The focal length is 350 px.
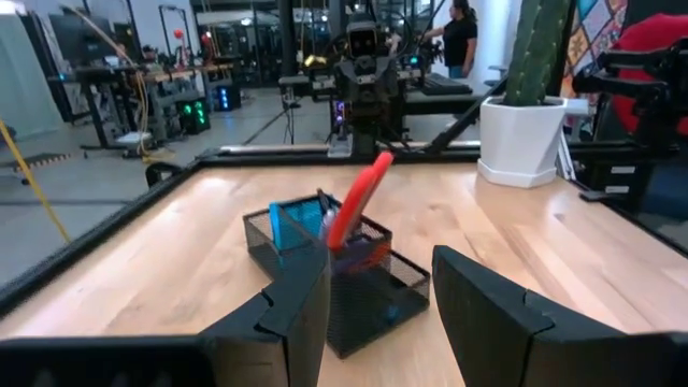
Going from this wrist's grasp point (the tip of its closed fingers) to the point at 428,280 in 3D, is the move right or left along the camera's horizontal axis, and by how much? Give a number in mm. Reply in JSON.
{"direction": "right", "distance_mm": 65}

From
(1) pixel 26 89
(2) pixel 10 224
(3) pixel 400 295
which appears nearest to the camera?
(3) pixel 400 295

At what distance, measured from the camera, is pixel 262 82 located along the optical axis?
5.38m

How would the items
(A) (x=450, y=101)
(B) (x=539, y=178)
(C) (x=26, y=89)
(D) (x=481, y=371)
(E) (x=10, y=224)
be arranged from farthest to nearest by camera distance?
1. (C) (x=26, y=89)
2. (E) (x=10, y=224)
3. (A) (x=450, y=101)
4. (B) (x=539, y=178)
5. (D) (x=481, y=371)

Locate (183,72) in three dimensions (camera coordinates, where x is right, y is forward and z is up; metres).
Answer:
(-2.212, 4.675, 1.685)

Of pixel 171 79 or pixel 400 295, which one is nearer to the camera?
pixel 400 295

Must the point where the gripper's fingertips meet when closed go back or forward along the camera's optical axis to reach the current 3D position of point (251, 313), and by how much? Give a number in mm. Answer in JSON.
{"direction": "back", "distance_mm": 44}

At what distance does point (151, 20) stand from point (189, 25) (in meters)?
0.48

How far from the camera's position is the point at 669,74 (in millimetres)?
626

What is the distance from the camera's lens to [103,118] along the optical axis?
430.0 centimetres

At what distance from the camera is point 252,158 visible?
0.76m

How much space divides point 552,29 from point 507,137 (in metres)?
0.17

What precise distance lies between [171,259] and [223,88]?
5.48 meters

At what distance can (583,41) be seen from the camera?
352.8cm

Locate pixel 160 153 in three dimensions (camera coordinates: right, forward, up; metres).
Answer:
(-2.145, 3.988, 0.507)

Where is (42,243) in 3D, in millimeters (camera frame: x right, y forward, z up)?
(-1922, 2174, -292)

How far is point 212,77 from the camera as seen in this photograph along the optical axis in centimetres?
526.3

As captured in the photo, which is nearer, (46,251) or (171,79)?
(46,251)

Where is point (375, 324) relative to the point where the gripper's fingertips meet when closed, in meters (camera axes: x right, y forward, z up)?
(0.014, 0.186, -0.089)

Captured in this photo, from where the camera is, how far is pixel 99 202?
108.18 inches

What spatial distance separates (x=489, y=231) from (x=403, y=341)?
0.23m

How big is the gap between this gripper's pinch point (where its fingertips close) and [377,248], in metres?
0.16

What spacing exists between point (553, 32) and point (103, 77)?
4.45m

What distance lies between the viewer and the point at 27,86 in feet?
14.54

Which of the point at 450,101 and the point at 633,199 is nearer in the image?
the point at 633,199

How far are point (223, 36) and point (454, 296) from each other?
5.73m

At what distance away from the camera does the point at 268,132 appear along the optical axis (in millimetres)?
4601
